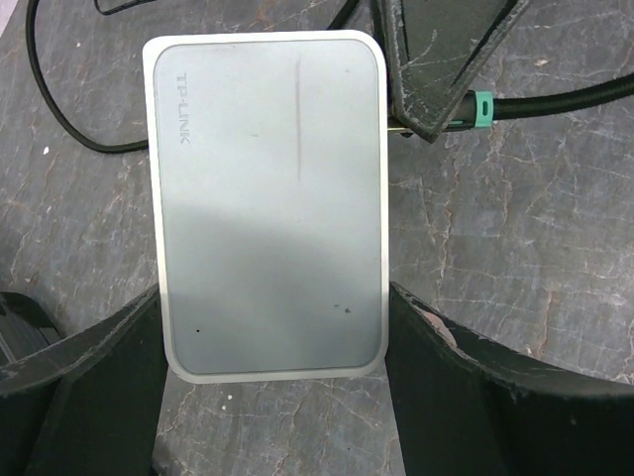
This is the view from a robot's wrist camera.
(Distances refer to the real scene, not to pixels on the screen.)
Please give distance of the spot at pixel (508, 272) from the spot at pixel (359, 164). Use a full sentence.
The real-world distance between the spot at pixel (508, 272) and the spot at pixel (359, 164) is approximately 12.0 cm.
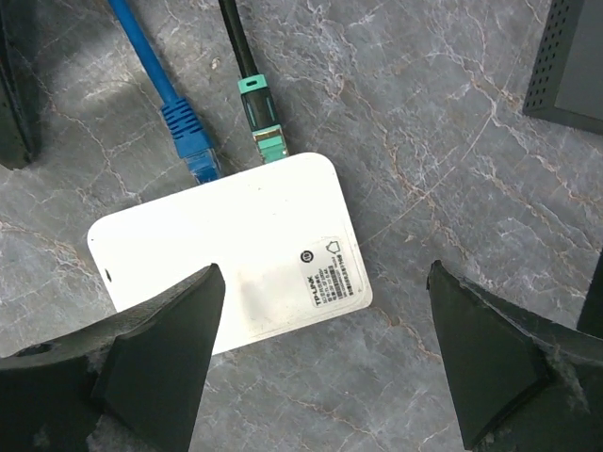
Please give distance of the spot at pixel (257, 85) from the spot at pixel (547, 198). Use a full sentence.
The real-world distance between the spot at pixel (257, 85) and the spot at pixel (547, 198) is approximately 14.9 cm.
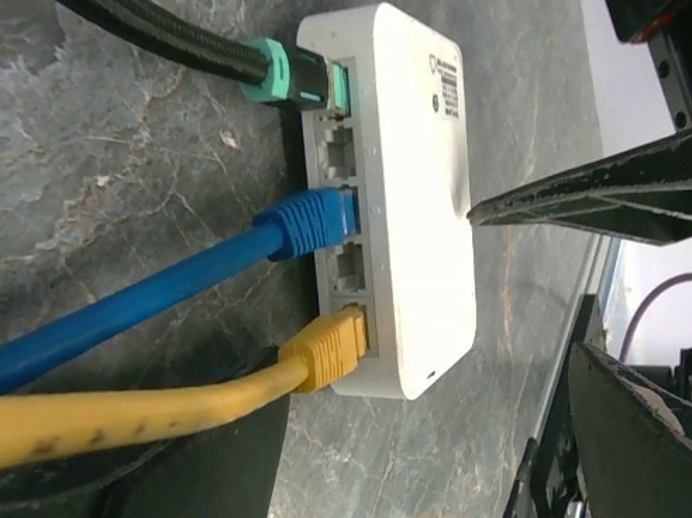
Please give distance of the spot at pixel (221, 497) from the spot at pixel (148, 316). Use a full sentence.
The real-world distance between the spot at pixel (221, 497) and the spot at pixel (148, 316) is approximately 3.2 cm.
